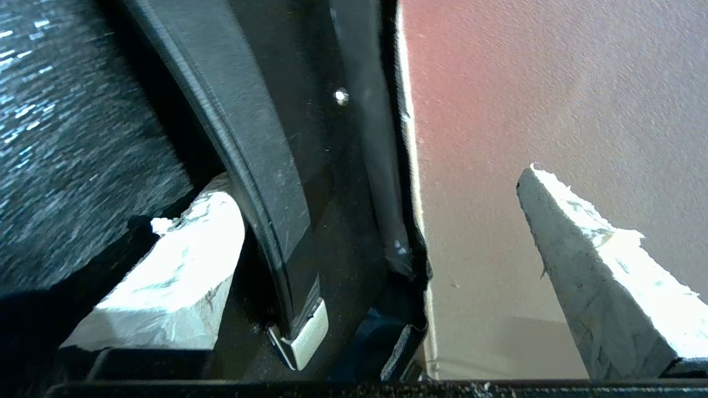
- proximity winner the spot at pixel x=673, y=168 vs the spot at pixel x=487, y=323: spot at pixel x=673, y=168
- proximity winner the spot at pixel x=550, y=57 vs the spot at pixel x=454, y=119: spot at pixel x=550, y=57
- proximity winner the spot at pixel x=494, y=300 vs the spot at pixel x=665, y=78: spot at pixel x=665, y=78
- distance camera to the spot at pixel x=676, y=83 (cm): 27.8
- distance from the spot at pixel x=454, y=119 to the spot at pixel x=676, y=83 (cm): 18.9
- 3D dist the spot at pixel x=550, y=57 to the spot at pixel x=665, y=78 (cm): 8.7
